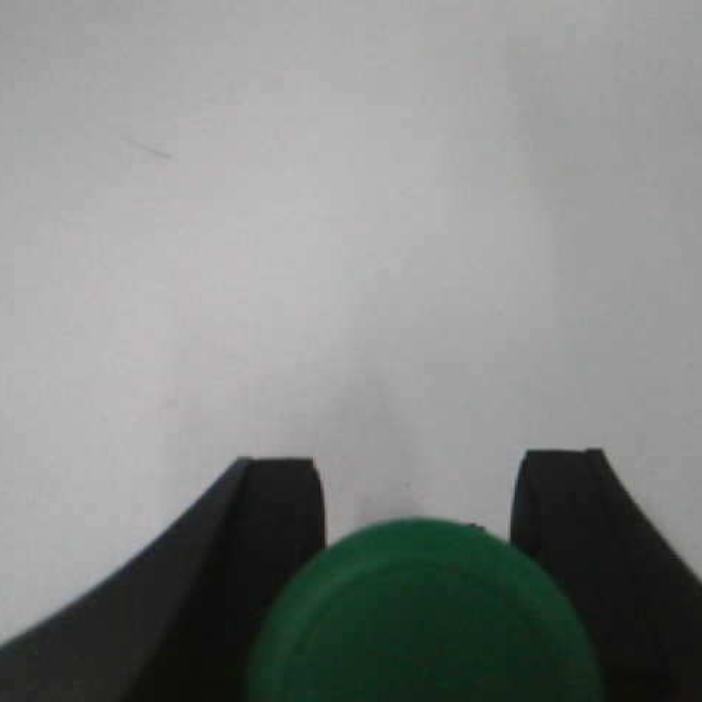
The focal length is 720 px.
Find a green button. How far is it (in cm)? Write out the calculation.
Position in the image: (417, 610)
Edge pixels: (271, 610), (572, 610)
Size in the image = 572 - 271 = 301 px
Actual size ≈ 3.0 cm
Distance from the camera = focal length * actual size / size in the image = 720 * 3.0 / 301 = 7.2 cm
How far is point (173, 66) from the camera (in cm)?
19.9
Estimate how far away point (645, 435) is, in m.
0.174
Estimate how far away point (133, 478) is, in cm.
16.1
